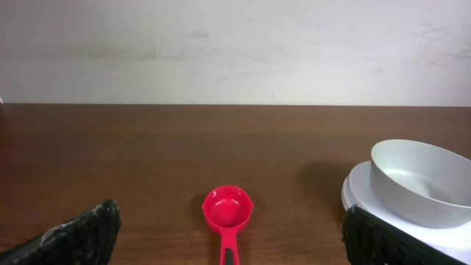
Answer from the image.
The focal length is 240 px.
Which way is the red scoop located at <229, 210> from the fingertips, left or right, and how far (inches)? Positive means right. -0.3
What's the approach distance from the fingertips to the red scoop located at <229, 210> (inches)? 6.2
